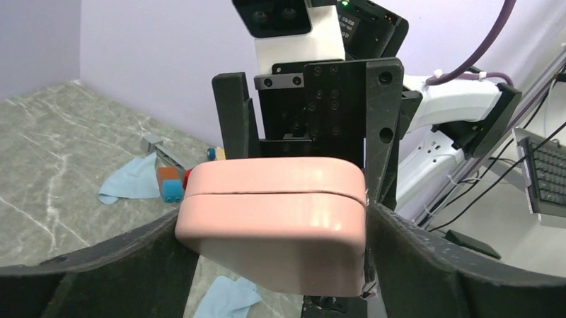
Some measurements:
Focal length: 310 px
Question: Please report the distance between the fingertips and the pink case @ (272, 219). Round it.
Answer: roughly 2 in

